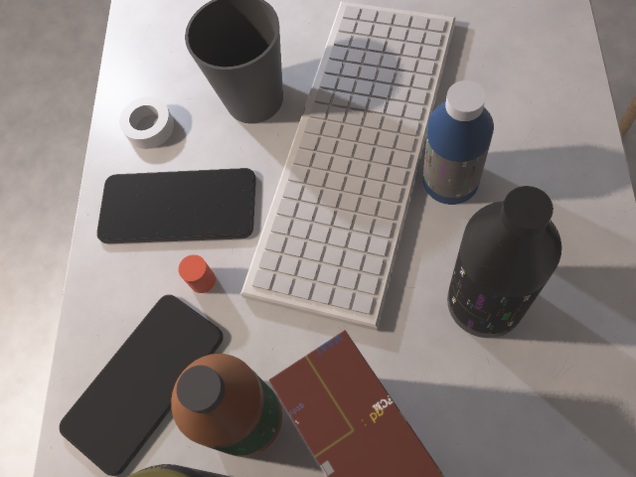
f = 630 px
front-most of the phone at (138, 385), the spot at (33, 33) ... phone at (138, 385)
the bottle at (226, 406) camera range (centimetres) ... 43.1
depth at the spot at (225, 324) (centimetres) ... 58.5
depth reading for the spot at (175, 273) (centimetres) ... 61.1
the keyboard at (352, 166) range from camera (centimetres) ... 61.8
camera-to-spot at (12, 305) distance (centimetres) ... 154.8
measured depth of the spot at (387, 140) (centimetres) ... 62.6
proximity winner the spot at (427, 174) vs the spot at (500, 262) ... spot at (500, 262)
